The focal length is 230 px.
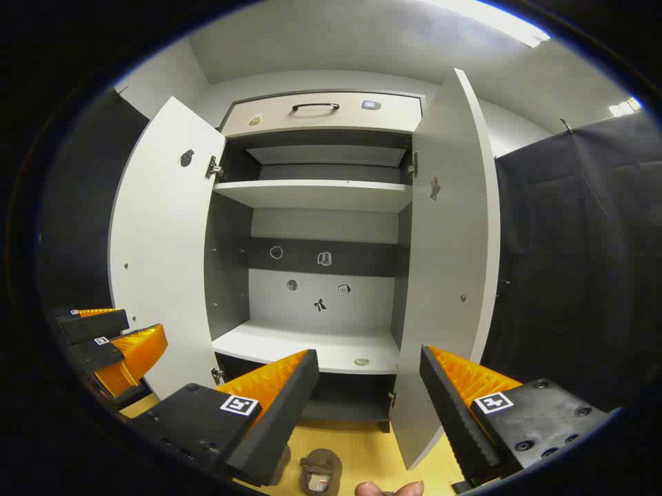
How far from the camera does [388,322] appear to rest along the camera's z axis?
0.70m

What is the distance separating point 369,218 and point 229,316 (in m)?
0.58

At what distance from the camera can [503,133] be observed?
1.17m

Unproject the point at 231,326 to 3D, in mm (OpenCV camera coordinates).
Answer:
(-322, 273, 605)

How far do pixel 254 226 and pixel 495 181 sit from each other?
735mm

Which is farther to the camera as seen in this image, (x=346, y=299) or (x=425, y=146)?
(x=346, y=299)

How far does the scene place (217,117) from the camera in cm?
119.0

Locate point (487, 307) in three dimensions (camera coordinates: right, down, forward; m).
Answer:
(0.142, 0.063, 0.159)

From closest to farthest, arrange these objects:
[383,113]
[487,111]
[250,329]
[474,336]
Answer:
[474,336] < [383,113] < [250,329] < [487,111]

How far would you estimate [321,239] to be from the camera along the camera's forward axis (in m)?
0.73

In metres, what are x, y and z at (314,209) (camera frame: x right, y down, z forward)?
(-0.059, -0.147, 0.741)

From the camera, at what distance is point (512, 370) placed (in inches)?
25.87

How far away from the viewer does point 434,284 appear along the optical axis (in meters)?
0.29

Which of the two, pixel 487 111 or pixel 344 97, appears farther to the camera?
pixel 487 111

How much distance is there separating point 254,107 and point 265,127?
0.350 feet

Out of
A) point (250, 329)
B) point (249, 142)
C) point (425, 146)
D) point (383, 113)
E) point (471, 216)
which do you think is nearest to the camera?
point (471, 216)

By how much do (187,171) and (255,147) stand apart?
244mm

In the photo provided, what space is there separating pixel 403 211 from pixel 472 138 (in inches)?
17.81

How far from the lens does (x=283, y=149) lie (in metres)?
0.60

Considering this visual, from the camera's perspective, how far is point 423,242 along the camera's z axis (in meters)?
0.36

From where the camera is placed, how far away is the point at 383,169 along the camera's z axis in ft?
2.33

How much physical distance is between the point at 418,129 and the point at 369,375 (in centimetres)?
84.6
